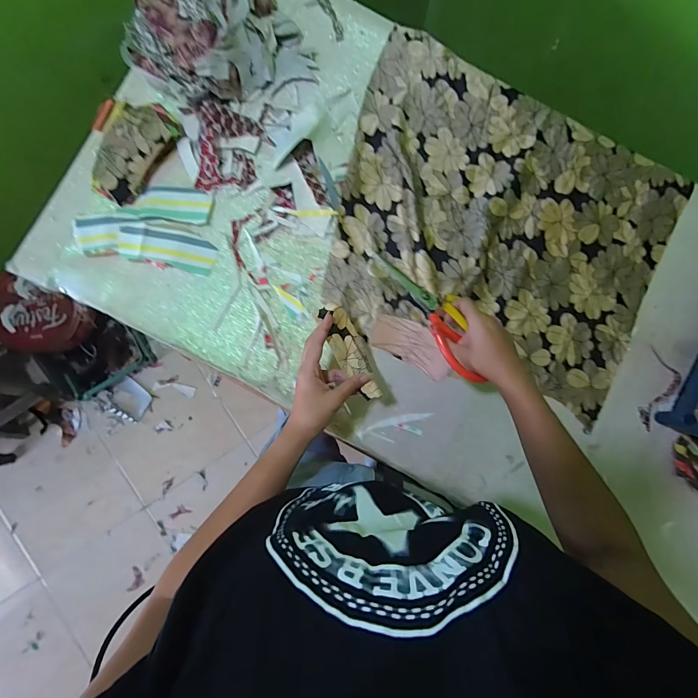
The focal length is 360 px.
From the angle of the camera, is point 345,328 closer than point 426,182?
Yes

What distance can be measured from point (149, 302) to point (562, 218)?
0.628m

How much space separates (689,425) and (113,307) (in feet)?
2.666

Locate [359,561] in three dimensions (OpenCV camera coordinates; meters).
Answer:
(0.006, 0.127, 0.212)

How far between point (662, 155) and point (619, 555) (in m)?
0.993

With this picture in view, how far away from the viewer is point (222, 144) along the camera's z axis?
0.531 meters

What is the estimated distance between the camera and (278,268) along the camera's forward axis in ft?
1.734

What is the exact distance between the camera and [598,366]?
52.8 cm

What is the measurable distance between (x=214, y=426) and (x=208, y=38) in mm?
1079

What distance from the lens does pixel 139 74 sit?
52.0 cm

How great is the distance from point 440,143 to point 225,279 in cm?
38.5

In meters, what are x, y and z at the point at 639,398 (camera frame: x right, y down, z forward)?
(0.428, 0.073, 0.525)

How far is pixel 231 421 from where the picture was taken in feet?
4.133

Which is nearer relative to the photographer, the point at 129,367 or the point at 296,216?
the point at 296,216

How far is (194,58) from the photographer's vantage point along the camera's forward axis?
478mm

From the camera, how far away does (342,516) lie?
27.0cm

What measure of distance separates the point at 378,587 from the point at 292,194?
0.494 meters

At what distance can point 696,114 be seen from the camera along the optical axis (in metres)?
0.773

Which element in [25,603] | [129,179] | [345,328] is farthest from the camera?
[25,603]

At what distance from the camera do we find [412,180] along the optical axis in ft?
1.717

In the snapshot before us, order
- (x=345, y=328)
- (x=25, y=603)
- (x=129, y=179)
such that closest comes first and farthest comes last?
1. (x=345, y=328)
2. (x=129, y=179)
3. (x=25, y=603)

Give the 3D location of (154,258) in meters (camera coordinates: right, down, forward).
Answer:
(-0.280, -0.131, 0.514)

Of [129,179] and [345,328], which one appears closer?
[345,328]
